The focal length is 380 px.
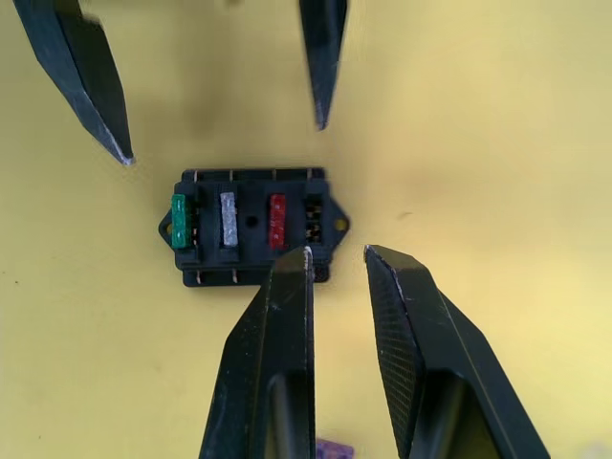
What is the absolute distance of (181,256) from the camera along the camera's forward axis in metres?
0.145

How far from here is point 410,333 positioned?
6.4 centimetres

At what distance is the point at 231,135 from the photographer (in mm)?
174

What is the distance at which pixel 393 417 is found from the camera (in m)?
0.074

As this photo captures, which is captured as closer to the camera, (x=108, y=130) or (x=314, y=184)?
(x=108, y=130)

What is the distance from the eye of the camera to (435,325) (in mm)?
65

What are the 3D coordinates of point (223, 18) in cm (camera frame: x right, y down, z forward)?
(-3.9, -9.6, 17.4)

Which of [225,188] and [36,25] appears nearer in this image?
[36,25]

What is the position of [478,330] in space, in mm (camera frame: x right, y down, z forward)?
(30, 18, 66)

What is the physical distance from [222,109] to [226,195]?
50mm

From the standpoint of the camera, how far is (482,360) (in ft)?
0.203

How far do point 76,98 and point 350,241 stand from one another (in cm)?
11.8

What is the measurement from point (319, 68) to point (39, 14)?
83mm

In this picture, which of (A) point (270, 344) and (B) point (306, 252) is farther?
(B) point (306, 252)

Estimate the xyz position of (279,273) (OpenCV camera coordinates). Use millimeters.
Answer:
(-6, 10, 78)

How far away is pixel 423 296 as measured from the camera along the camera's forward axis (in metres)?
0.070

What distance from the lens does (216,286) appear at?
170 millimetres

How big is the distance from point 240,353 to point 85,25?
0.118 m

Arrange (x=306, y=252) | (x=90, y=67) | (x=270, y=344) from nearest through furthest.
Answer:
(x=270, y=344) → (x=306, y=252) → (x=90, y=67)

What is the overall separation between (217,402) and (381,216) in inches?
5.17

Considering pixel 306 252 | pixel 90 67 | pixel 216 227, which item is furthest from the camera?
pixel 216 227

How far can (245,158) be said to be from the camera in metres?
0.175

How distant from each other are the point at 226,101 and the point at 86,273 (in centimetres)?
9.8
